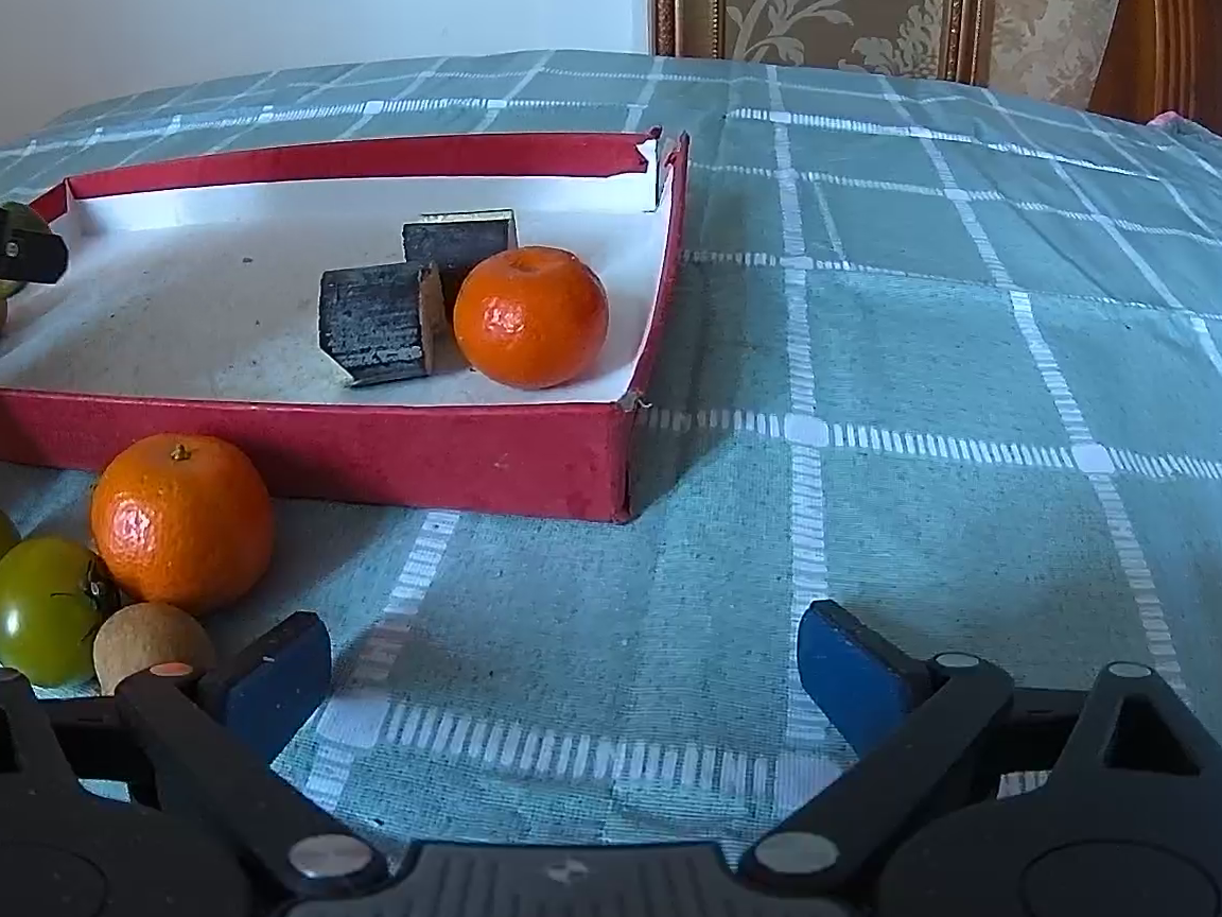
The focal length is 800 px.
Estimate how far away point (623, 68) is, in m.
0.553
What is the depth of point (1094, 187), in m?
0.376
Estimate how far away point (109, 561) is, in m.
0.149
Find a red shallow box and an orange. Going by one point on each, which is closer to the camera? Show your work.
Red shallow box: pixel (187, 301), depth ≈ 28.7 cm
Orange: pixel (528, 311), depth ≈ 21.1 cm
Depths: 21.1 < 28.7
Answer: orange
